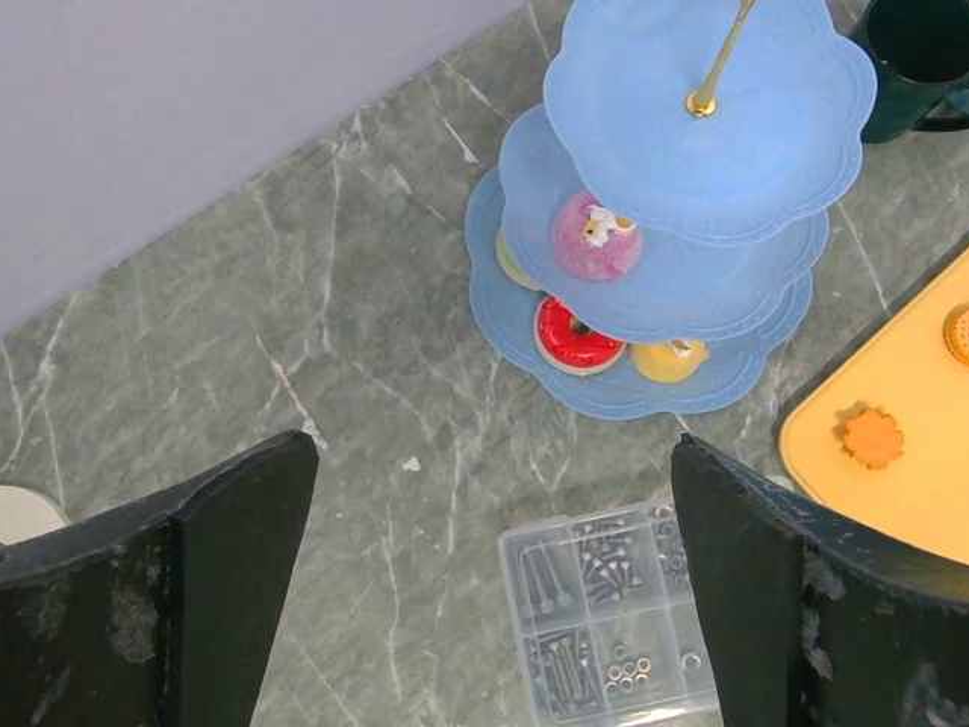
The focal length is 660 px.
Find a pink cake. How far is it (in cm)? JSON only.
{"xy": [595, 235], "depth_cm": 37.0}
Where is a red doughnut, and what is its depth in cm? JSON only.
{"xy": [577, 349], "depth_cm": 46.9}
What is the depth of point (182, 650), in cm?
9.2
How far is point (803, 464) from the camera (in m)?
0.478
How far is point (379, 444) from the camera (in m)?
0.487
